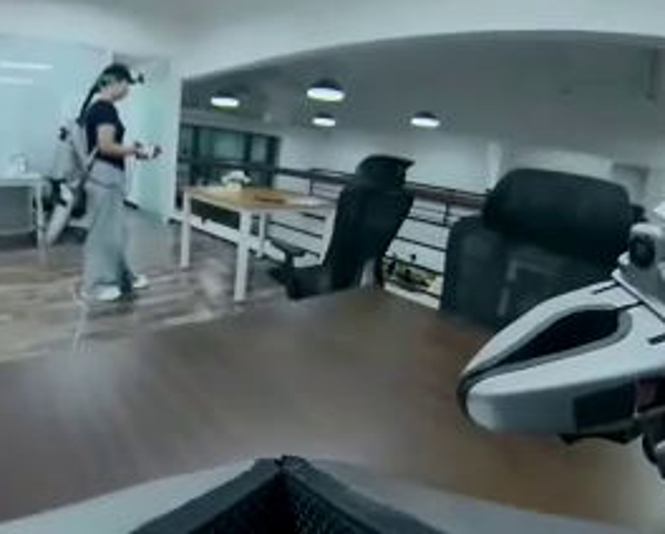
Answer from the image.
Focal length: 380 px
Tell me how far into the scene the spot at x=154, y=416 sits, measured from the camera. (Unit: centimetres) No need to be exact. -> Roughly 43 centimetres from the viewpoint.
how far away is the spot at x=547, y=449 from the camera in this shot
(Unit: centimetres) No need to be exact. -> Somewhere near 49 centimetres.
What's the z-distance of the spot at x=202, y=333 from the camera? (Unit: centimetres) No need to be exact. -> Depth: 67 centimetres.
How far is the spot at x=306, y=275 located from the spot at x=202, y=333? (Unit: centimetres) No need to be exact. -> That's roughly 136 centimetres.
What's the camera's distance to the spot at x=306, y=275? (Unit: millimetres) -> The depth is 2023 millimetres.
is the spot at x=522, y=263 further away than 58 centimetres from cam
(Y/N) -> Y
